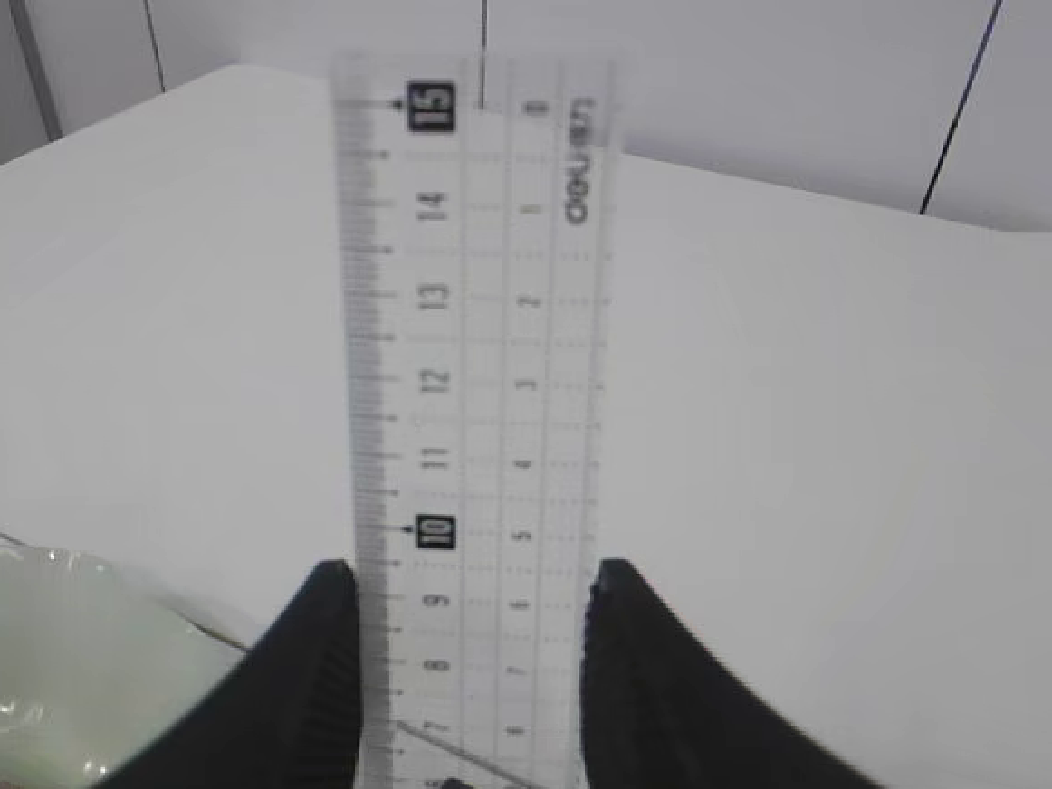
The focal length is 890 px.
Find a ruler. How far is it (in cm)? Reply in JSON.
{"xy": [473, 415], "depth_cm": 10.5}
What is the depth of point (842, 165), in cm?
72.4
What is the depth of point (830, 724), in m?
0.353
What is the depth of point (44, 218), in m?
0.686
